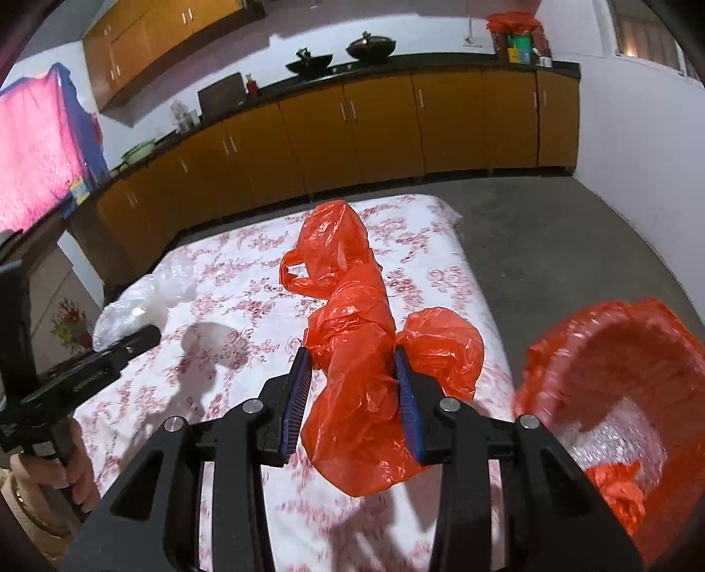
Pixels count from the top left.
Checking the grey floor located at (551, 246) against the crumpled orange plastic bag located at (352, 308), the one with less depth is the crumpled orange plastic bag.
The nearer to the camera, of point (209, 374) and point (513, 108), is point (209, 374).
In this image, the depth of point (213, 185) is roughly 63.3 inches.
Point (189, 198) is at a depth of 65.5 inches.
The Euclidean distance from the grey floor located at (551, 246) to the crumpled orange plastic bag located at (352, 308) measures 48.3 inches.
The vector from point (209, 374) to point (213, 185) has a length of 69.8 inches.
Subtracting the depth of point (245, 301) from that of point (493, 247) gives 28.5 inches.
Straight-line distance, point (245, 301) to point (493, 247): 41.1 inches.
